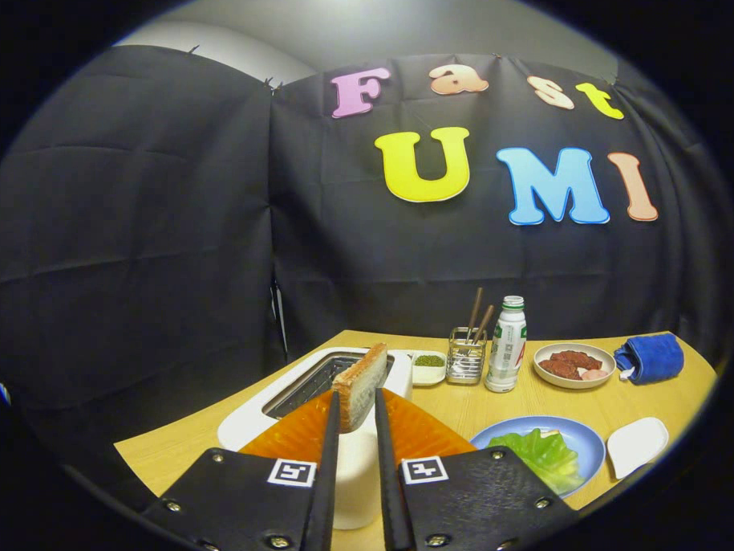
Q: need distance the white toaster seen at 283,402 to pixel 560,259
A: roughly 81.5 centimeters
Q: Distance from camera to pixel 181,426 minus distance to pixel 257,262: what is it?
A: roughly -58.4 centimeters
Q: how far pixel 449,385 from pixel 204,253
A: roughly 78.3 centimeters
